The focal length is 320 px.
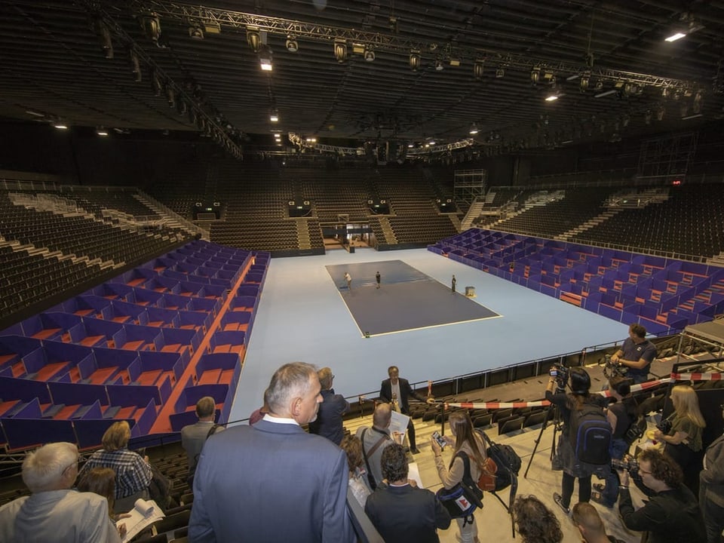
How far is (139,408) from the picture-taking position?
588cm

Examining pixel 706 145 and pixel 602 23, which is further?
pixel 706 145

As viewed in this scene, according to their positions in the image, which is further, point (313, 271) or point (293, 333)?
point (313, 271)

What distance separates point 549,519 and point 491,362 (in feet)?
21.9

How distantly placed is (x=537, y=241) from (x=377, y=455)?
19.7 metres

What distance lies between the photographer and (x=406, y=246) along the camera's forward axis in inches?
985

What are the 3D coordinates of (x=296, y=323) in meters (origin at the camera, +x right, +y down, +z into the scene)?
(-2.21, 1.75, 10.68)

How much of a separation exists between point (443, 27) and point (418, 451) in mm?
8054

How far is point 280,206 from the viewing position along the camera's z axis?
26.1 m

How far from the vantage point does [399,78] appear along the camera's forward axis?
30.4 feet

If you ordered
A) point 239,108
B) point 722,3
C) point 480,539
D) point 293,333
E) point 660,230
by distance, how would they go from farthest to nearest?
1. point 660,230
2. point 239,108
3. point 293,333
4. point 722,3
5. point 480,539

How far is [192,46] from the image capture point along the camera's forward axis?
23.9ft

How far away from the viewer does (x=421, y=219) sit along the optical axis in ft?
89.6

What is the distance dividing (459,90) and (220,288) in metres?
10.7

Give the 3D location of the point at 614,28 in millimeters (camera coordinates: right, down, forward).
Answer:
(5333, -5141, 6672)

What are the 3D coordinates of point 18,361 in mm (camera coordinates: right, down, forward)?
(-6879, 1805, 6320)

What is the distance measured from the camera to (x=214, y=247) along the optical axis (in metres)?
18.8

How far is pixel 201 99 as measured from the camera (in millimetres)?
10945

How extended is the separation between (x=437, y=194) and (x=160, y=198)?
77.2 ft

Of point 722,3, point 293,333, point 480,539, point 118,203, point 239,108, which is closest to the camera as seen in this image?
point 480,539

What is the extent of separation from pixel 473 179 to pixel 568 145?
26.0 ft

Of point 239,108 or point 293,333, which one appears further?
point 239,108

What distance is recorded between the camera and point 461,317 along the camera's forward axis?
10992 millimetres
